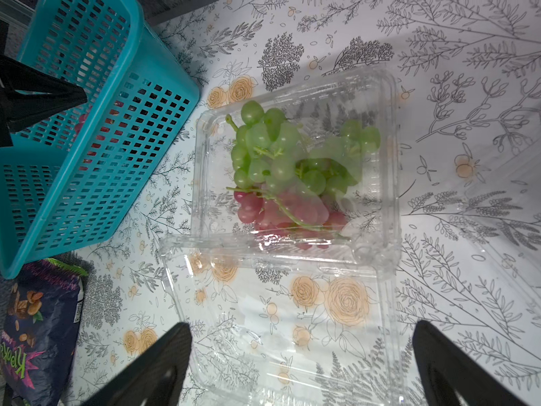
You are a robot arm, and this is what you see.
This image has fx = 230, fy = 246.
Operator: How far ahead, along the approach direction, is the container at (337,109) from the gripper fingers?
[a] 90 millimetres
[b] 177 millimetres
Robot: [b] 177 millimetres
Operator: How far ahead, along the approach direction, is the teal basket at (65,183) from the gripper fingers?
[a] 308 millimetres
[b] 156 millimetres
Robot: [b] 156 millimetres
Operator: How far apart sideways are the gripper tips and the teal basket, and in what direction?
[a] left: 246 millimetres
[b] right: 246 millimetres
Robot: [a] left: 246 millimetres
Operator: Sideways move to line up with the container at (337,109), please.
[a] right: 37 millimetres
[b] left: 37 millimetres
Robot: [a] right: 37 millimetres
